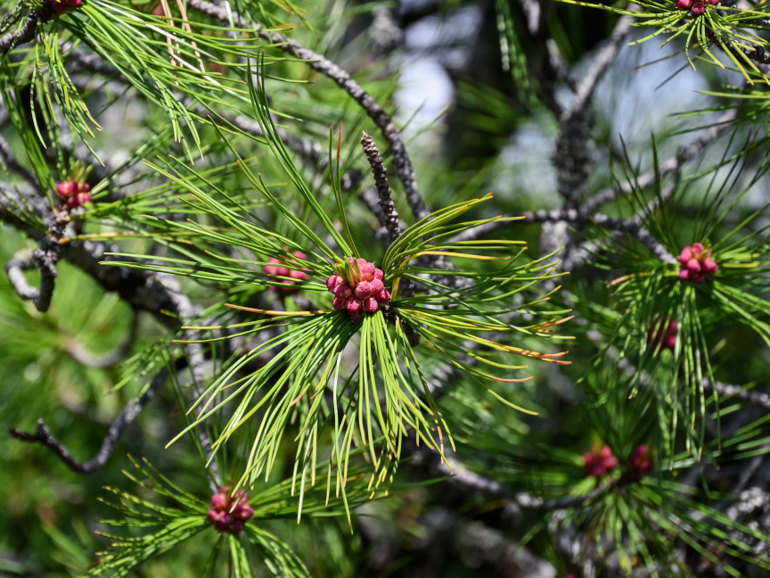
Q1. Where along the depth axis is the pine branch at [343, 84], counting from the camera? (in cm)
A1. Roughly 43.3 cm

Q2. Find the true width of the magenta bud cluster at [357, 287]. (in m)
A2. Roughly 0.020 m

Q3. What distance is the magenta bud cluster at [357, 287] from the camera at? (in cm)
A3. Roughly 36.8 cm

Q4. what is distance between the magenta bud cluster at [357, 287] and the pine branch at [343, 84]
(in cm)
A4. Roughly 10.4 cm

